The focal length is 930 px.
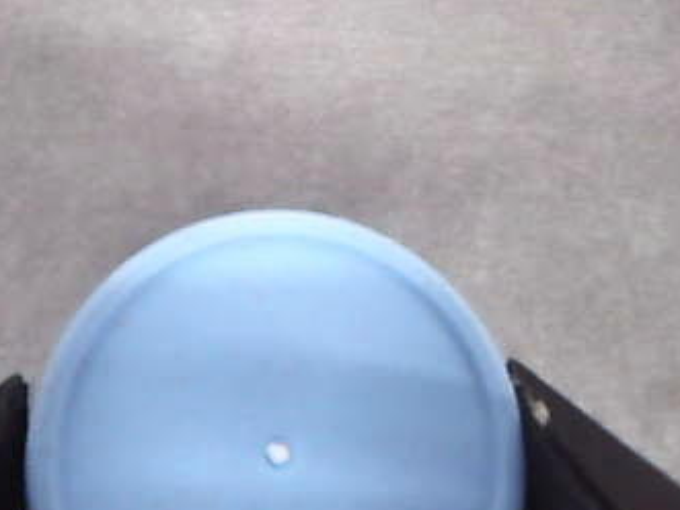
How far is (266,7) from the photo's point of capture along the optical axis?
0.233 m

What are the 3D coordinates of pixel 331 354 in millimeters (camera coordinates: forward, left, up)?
(107, 1, -11)

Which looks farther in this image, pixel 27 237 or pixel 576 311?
pixel 576 311

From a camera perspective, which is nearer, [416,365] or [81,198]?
[416,365]

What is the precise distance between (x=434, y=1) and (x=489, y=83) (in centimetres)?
2.6

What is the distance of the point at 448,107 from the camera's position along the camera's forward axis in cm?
23.9

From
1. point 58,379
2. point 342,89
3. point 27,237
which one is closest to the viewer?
point 58,379

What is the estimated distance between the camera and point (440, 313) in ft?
0.366

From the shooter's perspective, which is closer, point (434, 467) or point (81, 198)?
point (434, 467)

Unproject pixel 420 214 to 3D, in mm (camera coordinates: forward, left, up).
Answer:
(233, -20, 10)

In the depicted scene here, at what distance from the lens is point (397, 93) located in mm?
237

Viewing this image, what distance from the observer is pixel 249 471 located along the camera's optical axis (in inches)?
4.10

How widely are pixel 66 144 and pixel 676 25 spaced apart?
164 mm

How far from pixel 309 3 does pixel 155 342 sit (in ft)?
0.496

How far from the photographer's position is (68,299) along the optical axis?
212 millimetres

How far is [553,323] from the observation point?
23.6 centimetres

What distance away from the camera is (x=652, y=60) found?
25.3 centimetres

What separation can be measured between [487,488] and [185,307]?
39mm

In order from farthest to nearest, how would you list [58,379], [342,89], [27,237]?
[342,89] > [27,237] > [58,379]

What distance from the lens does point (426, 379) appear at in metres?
0.109

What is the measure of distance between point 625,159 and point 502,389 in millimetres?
150

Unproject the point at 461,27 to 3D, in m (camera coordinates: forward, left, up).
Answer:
(0.243, -0.032, 0.059)
